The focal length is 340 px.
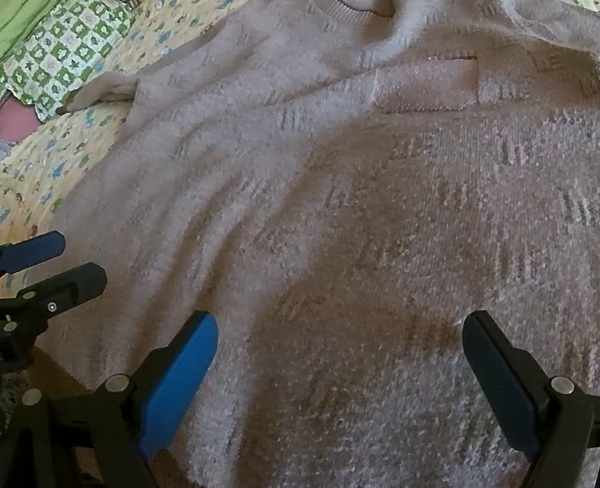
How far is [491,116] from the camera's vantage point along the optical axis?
0.185 m

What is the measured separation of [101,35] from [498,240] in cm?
85.5

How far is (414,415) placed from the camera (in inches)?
4.65

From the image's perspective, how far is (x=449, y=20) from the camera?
0.891 feet

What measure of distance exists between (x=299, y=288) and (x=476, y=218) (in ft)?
0.317

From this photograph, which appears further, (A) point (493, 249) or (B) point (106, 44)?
(B) point (106, 44)

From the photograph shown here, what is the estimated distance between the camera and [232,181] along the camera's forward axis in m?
0.240

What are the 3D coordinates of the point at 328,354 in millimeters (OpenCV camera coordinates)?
(12, 50, 148)

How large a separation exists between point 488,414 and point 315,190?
15.9 cm

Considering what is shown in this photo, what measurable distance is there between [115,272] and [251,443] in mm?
163

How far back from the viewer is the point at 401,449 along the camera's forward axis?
0.370ft

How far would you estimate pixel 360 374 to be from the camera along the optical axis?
137 mm

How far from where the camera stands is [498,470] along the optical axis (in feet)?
0.299

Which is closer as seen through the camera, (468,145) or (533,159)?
(533,159)

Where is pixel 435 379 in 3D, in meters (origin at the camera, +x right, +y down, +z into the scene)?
(0.053, 0.056, 0.122)

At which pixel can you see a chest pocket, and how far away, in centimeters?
[426, 80], 23.0 centimeters

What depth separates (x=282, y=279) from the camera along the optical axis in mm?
180

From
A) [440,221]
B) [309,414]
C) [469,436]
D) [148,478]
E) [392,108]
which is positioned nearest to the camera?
[148,478]
